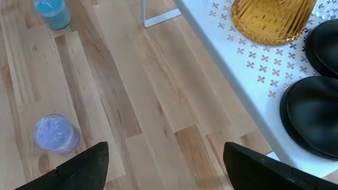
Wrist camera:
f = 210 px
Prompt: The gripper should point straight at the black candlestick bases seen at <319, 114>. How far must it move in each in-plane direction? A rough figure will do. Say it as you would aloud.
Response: right by one hundred seventeen millimetres / up by two millimetres

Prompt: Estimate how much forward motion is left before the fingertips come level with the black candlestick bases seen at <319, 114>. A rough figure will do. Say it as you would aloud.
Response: fifty millimetres

